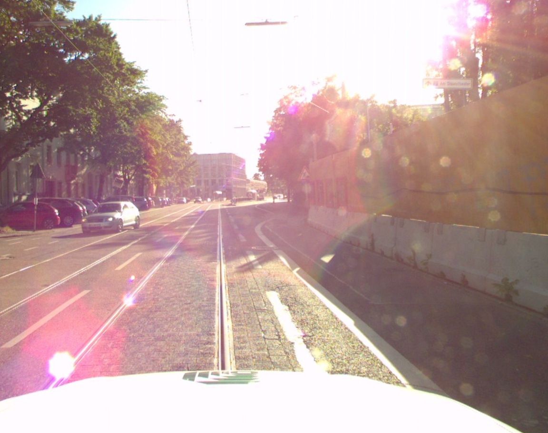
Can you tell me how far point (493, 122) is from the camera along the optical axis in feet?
24.2

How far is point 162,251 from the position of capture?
12312 mm

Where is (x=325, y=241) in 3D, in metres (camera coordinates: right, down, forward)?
(1.53, 0.75, 15.22)

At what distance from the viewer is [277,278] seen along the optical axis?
8.36 metres

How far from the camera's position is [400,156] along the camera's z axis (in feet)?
36.6

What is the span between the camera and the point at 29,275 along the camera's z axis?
8618 millimetres

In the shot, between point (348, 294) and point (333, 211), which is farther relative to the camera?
point (333, 211)

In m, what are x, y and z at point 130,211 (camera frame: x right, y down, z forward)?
(-7.05, -0.22, 21.69)

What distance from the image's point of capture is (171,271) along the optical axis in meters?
9.03

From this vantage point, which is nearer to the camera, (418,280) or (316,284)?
(316,284)

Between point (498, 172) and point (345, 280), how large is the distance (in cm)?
290

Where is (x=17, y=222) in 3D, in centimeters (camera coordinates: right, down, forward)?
(-1295, 31, 2170)

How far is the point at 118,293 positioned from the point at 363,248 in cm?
811

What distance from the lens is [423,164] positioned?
9.94 m

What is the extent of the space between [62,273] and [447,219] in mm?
7555

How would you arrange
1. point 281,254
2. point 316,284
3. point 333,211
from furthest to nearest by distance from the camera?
point 333,211, point 281,254, point 316,284

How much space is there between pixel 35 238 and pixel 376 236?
12448mm

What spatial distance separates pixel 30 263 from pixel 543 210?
9897mm

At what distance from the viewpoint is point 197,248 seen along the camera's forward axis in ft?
42.1

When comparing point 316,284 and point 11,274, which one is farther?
point 11,274

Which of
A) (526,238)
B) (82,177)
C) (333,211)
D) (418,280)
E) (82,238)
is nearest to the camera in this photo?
(526,238)

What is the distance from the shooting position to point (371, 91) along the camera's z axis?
3401cm

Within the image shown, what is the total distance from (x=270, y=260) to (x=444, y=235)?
141 inches
